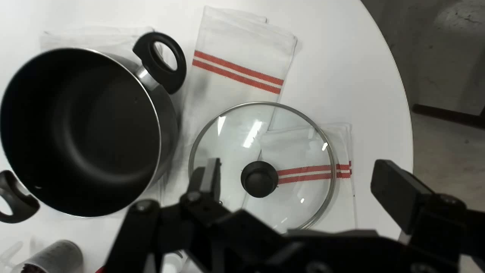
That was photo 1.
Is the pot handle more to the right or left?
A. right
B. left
B. left
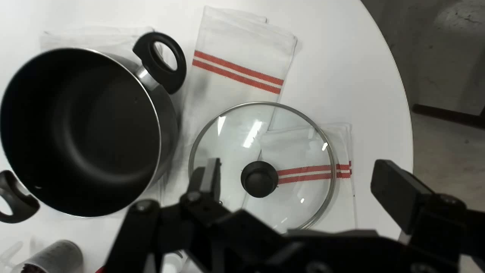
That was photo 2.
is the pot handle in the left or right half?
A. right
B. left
B. left
